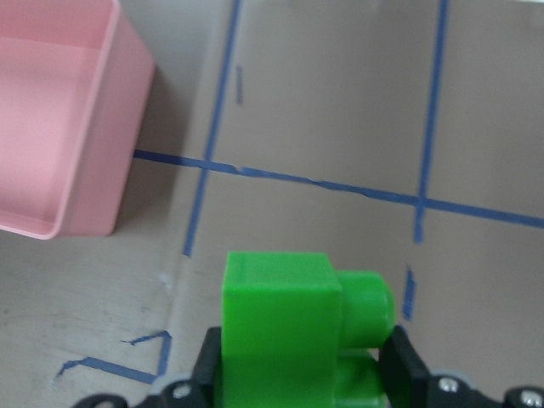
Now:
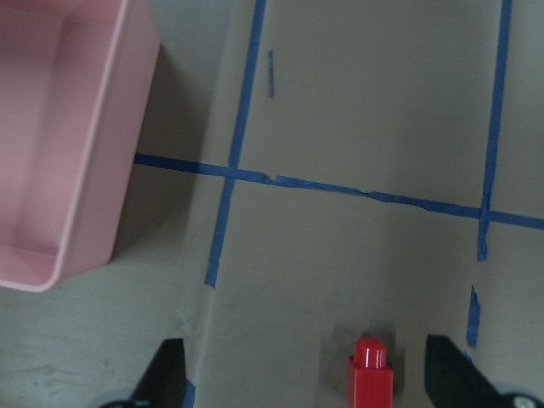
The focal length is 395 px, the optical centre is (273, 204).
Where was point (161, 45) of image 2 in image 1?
[156, 65]
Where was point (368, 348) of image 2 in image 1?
hidden
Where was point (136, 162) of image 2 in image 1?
[135, 157]
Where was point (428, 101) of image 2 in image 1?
[373, 104]
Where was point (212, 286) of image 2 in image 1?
[188, 256]
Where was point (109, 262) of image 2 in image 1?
[111, 234]
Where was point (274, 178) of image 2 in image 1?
[239, 169]
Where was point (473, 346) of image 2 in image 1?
[408, 318]
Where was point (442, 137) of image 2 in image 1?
[384, 134]
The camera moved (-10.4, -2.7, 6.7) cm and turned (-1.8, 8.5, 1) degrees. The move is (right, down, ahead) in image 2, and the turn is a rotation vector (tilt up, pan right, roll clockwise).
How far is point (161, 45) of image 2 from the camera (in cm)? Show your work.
Same point in image 1: (156, 65)
Lens distortion: small
Corrected for the turn = (156, 65) rotated by (1.8, -8.5, -1) degrees = (84, 45)
Disparity in x = 84 - 161 = -77 px
Pixels from centre = 84 - 273 = -189 px
Depth = (focal length * move right - pixels from centre * move ahead) / disparity = (395 * (-10.4) - (-189) * 6.7) / (-77) = (-4108 - (-1266.3)) / (-77) = -2841.7 / (-77) = 36.9 cm
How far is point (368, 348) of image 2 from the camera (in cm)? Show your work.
Same point in image 1: hidden, so can't triangulate
Depth by eye: about 32.8 cm
